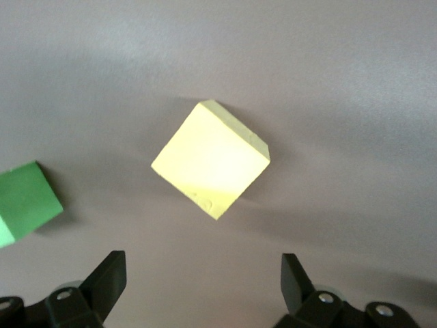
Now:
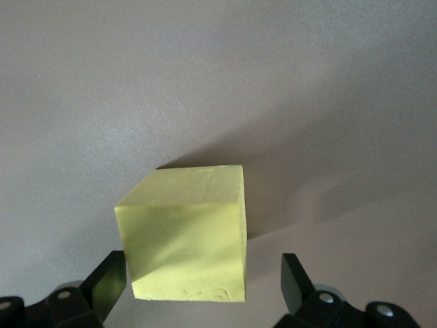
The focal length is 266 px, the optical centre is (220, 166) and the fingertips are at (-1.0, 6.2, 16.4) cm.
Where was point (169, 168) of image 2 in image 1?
[221, 106]
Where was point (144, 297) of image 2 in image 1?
[157, 170]
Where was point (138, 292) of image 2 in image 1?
[155, 164]
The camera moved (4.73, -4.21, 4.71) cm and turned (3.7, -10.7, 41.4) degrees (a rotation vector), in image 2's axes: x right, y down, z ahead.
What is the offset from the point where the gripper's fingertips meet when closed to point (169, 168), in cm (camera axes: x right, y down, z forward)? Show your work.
In image 1: (221, 106)
Lens distortion: small
With the camera's turn undone = (221, 106) rotated by (-3.7, 10.7, -41.4) degrees = (233, 119)
Disparity in x = 233 - 169 = 64 px
Pixels from centre = 233 - 220 = 13 px
Depth = (focal length · move right - pixels from centre · move ahead) / disparity = (266 · 4.73 - 13 · 4.71) / 64 = (1258.18 - 61.23) / 64 = 1196.95 / 64 = 18.7 cm
Right of the camera = (x - centre x) · depth / focal length = (169 - 220) · 18.7 / 266 = -3.6 cm
Down from the camera = (y - centre y) · depth / focal length = (168 - 166) · 18.7 / 266 = 0.1 cm
Offset = (right, down, depth) - fingertips = (-3.6, 0.1, 18.7) - (-1.0, 6.2, 16.4) = (-2.6, -6.1, 2.3) cm
Between the fingers? no
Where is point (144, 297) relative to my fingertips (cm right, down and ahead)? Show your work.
In image 1: (157, 170)
Lens distortion: small
With the camera's turn undone = (157, 170) rotated by (-3.7, 10.7, -41.4) degrees = (227, 209)
Disparity in y = 209 - 297 = -88 px
Pixels from centre = 209 - 166 = 43 px
Depth = (focal length · move down - pixels from centre · move ahead) / disparity = (266 · (-4.21) - 43 · 4.71) / (-88) = (-1119.86 - 202.53) / (-88) = -1322.39 / (-88) = 15.0 cm
Right of the camera ≈ -4.4 cm
Down from the camera ≈ 7.5 cm
Offset = (right, down, depth) - fingertips = (-4.4, 7.5, 15.0) - (-1.0, 6.2, 16.4) = (-3.4, 1.3, -1.4) cm
Between the fingers? maybe
